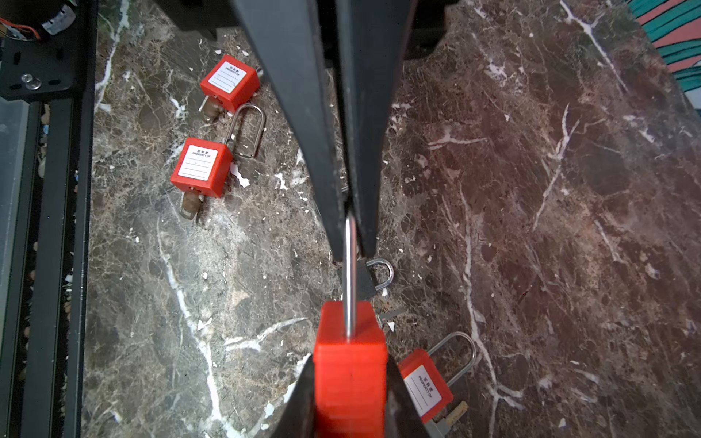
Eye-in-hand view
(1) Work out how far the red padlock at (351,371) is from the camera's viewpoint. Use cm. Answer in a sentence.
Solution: That's 6.8 centimeters.
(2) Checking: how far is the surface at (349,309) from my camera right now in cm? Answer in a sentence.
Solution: I'd estimate 7.4 centimeters.
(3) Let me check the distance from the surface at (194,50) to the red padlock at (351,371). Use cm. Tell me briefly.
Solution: About 36.4 centimeters.
